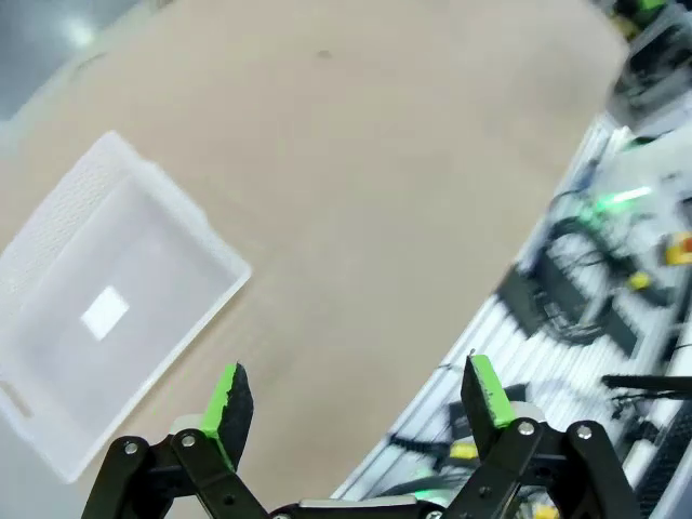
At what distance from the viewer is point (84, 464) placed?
1.106 ft

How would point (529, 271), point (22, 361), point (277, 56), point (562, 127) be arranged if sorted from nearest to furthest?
point (22, 361) → point (277, 56) → point (562, 127) → point (529, 271)

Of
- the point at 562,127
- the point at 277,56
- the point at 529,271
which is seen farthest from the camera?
the point at 529,271

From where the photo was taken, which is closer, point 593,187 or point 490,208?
point 490,208

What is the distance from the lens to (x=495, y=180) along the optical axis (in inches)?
18.60

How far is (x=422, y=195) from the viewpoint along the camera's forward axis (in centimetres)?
45.2

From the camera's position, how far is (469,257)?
17.83 inches

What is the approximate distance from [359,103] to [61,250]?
0.40 m

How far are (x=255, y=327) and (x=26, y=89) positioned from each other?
488 mm

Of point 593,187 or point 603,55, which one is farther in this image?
point 593,187

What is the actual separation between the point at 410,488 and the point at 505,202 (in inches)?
16.99

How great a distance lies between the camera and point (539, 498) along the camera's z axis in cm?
53.2

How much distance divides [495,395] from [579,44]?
0.72 m

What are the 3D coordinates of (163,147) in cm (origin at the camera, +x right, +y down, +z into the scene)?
(-21.1, -13.7, 41.0)

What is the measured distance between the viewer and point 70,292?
1.208ft

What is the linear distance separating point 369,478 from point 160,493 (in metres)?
0.51

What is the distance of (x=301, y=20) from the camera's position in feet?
1.50

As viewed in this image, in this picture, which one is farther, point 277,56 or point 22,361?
point 277,56

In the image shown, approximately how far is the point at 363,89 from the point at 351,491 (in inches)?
22.07

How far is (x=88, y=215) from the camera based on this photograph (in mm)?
383

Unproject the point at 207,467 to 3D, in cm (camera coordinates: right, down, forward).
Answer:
(-3.4, 5.0, 8.3)

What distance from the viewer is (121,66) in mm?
414

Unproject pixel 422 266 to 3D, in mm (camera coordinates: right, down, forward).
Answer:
(88, 2, 441)
